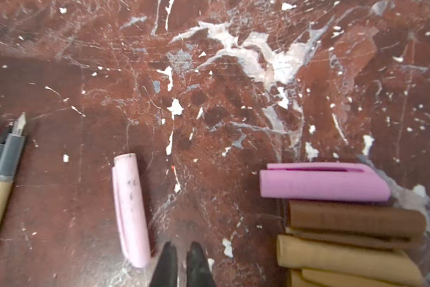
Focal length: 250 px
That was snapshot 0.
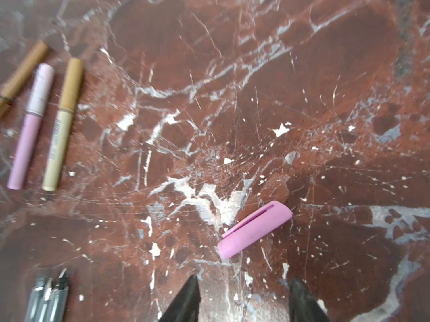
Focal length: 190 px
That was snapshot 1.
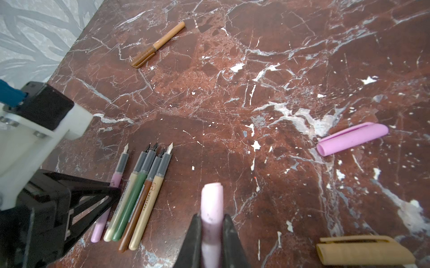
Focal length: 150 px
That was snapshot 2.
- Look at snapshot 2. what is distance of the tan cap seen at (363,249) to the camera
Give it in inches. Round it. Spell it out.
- Five inches
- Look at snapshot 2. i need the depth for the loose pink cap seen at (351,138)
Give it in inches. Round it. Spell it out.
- Six inches
